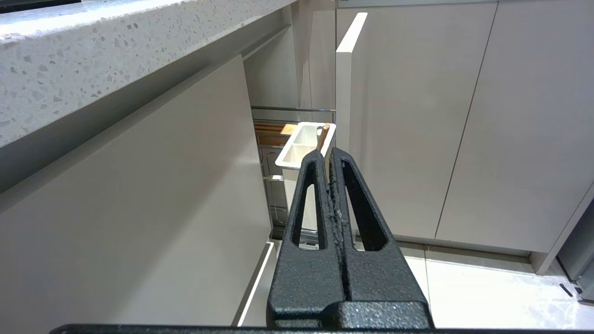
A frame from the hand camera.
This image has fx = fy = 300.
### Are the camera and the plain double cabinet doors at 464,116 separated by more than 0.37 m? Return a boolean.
True

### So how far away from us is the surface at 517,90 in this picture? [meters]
0.646

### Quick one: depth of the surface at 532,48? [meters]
0.594

